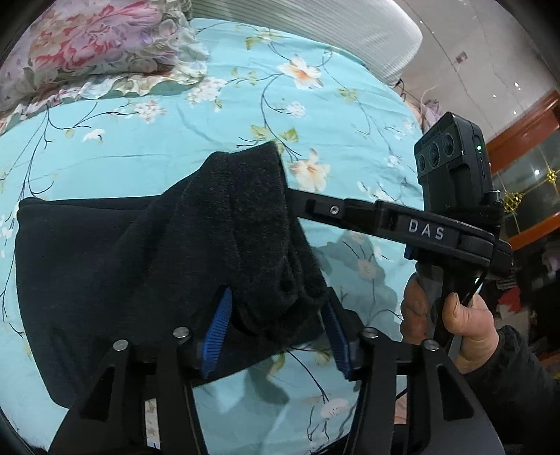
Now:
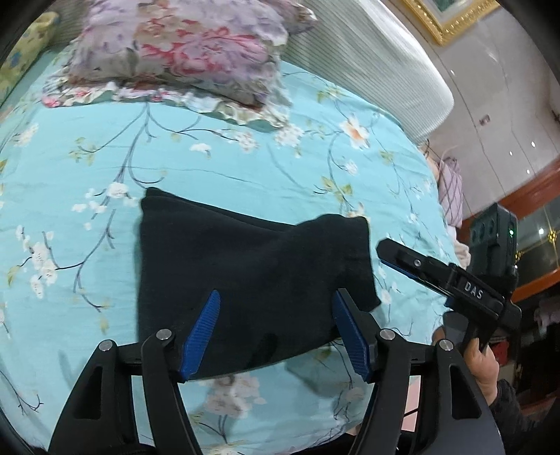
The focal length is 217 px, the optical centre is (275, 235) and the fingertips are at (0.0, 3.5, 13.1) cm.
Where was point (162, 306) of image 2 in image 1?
[35, 328]
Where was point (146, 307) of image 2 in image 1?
[29, 331]
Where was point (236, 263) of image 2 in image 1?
[84, 267]
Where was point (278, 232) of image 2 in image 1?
[139, 211]
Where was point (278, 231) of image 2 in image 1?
[140, 209]
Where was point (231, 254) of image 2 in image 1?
[80, 257]
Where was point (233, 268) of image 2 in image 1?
[81, 276]
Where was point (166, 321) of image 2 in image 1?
[46, 346]
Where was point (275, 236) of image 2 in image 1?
[134, 218]
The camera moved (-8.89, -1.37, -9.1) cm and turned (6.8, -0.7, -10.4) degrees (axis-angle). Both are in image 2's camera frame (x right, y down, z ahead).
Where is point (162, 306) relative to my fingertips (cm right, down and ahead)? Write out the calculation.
Match in image 1: (35, 328)
Lens distortion: too large to triangulate
Estimated depth ≈ 15.2 cm
Right of the camera ≈ -9.2 cm
Down from the camera ≈ 5.7 cm
Offset = (right, down, depth) - fingertips = (-9.2, 5.7, 15.2) - (0.0, 3.5, 13.1) = (-9.2, 2.2, 2.1) cm
If I closed now, would that point be between the fingertips? no
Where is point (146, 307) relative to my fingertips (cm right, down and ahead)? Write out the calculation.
Match in image 1: (29, 331)
Lens distortion: too large to triangulate
Estimated depth ≈ 14.9 cm
Right of the camera ≈ -10.7 cm
Down from the camera ≈ 6.0 cm
Offset = (right, down, depth) - fingertips = (-10.7, 6.0, 14.9) - (0.0, 3.5, 13.1) = (-10.7, 2.5, 1.8) cm
If I closed now, would that point be between the fingertips? no
